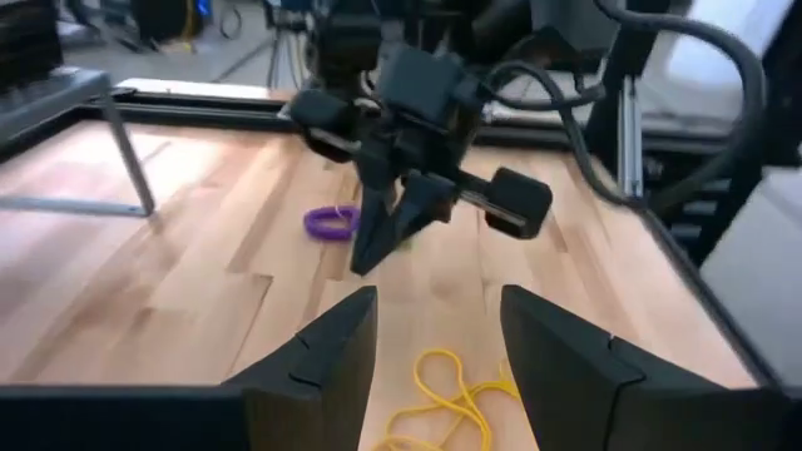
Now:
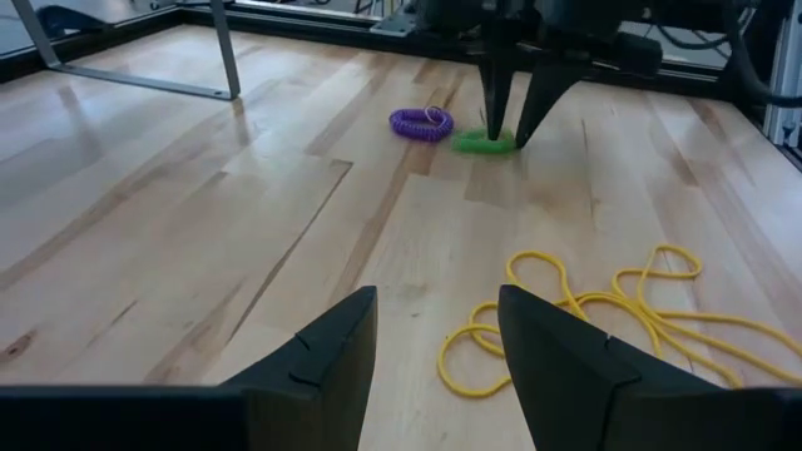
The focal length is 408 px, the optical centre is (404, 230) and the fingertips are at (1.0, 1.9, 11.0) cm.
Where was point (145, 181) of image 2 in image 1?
[70, 332]
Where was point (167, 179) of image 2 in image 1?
[92, 327]
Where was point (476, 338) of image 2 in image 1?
[391, 448]
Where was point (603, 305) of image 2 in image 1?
[493, 393]
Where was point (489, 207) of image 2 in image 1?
[398, 306]
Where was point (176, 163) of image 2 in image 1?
[98, 304]
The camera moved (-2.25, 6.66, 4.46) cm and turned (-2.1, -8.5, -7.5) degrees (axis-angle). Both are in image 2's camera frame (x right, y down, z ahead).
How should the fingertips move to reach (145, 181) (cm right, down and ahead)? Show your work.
Same point in image 1: (70, 332)
Lens distortion: small
Corrected for the turn = (70, 332) rotated by (2.1, 8.5, 7.5) degrees = (154, 271)
Disparity in y = 271 - 181 = 90 px
Pixels from centre = 271 - 230 = 41 px
Depth = (focal length × move down - pixels from centre × move ahead) / disparity = (408 × 6.66 - 41 × 4.46) / 90 = (2717.28 - 182.86) / 90 = 2534.42 / 90 = 28.2 cm
Right of the camera ≈ -18.1 cm
Down from the camera ≈ -3.4 cm
From the fingertips = (right, down, depth) - fingertips = (-18.1, -3.4, 28.2) - (1.0, 1.9, 11.0) = (-19.1, -5.3, 17.2) cm
Between the fingers? no
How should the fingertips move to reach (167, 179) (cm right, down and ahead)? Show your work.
Same point in image 1: (92, 327)
Lens distortion: small
Corrected for the turn = (92, 327) rotated by (2.1, 8.5, 7.5) degrees = (172, 269)
Disparity in y = 269 - 179 = 90 px
Pixels from centre = 269 - 230 = 39 px
Depth = (focal length × move down - pixels from centre × move ahead) / disparity = (408 × 6.66 - 39 × 4.46) / 90 = (2717.28 - 173.94) / 90 = 2543.34 / 90 = 28.3 cm
Right of the camera ≈ -16.6 cm
Down from the camera ≈ -3.5 cm
From the fingertips = (right, down, depth) - fingertips = (-16.6, -3.5, 28.3) - (1.0, 1.9, 11.0) = (-17.6, -5.4, 17.3) cm
Between the fingers? no
